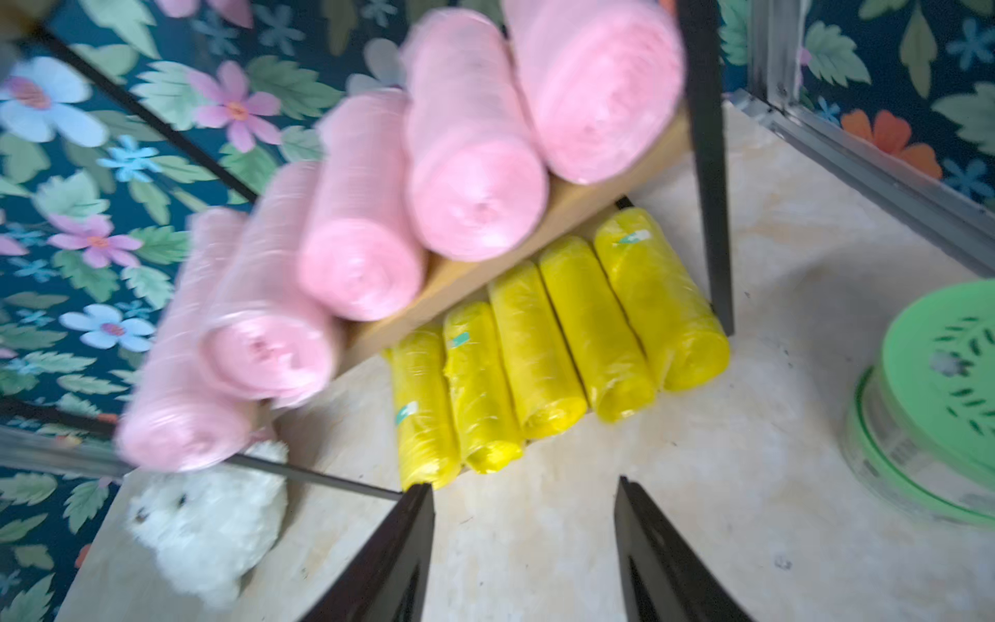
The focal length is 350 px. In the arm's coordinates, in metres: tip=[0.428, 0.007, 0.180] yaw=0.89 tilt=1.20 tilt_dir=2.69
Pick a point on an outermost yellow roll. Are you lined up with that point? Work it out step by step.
Outermost yellow roll: pixel (671, 318)
Where the gripper would land if it went straight down: (661, 559)
Offset right in the picture ≈ 0.045 m
Offset up in the picture ≈ 0.108 m
Picture right, in the arm's axes = (cos(yaw), sin(yaw)) = (cos(0.89), sin(0.89)) = (0.629, 0.777)
Picture up, in the arm's axes = (-sin(yaw), cos(yaw)) = (-0.777, 0.629)
Move = offset right · picture right + offset up · picture up = 0.045 · (0.629, 0.777) + 0.108 · (-0.777, 0.629) = (-0.056, 0.103) m
New position = tip + move = (0.428, 0.007) + (-0.056, 0.103) = (0.372, 0.110) m
Length of the move = √((-0.056)² + 0.103²) = 0.117 m
Lined up (within 0.02 m)? 0.117 ≥ 0.02, so no
